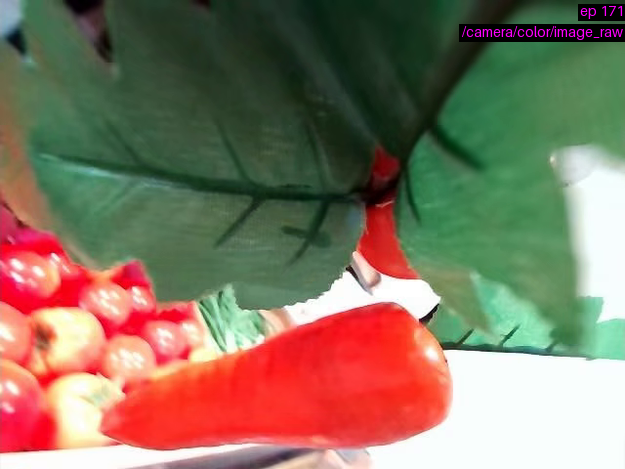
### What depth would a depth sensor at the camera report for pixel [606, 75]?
About 4.0 cm from the camera.

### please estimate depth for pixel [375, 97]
That's 6.3 cm.

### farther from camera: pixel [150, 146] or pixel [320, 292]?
Pixel [320, 292], it's more distant.

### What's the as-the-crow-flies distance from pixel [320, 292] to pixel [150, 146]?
~7.2 cm

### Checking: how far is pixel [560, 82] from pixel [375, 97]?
The distance is about 3.2 cm.

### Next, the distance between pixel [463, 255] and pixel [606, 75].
Best guess: 4.9 cm.

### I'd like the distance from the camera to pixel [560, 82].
Estimated at 4.1 cm.

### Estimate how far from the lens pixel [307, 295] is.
Roughly 11.1 cm.

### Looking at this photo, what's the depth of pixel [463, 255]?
It's 8.1 cm away.

